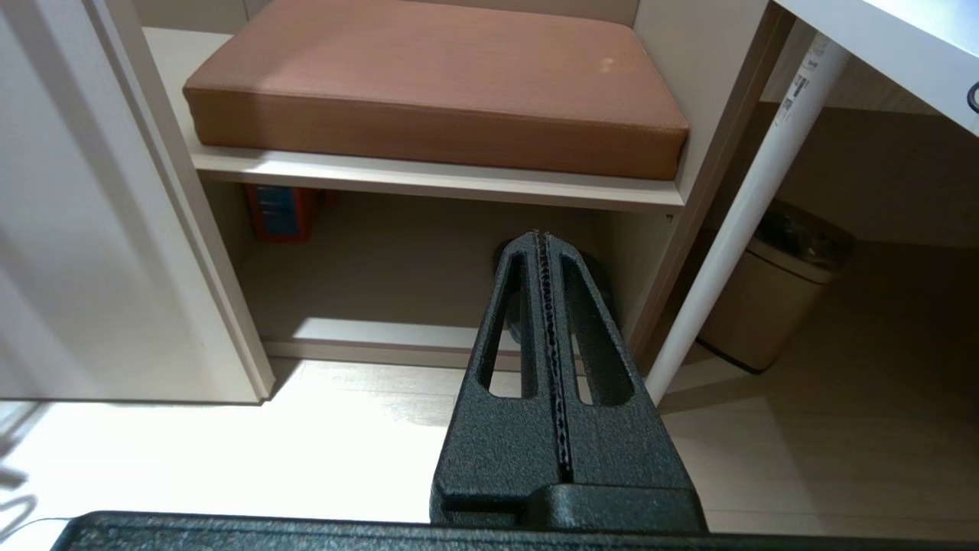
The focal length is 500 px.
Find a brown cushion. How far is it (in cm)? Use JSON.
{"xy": [399, 79], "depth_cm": 68.4}
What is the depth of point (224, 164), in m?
0.66
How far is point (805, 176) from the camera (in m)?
1.26
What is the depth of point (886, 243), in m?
1.35
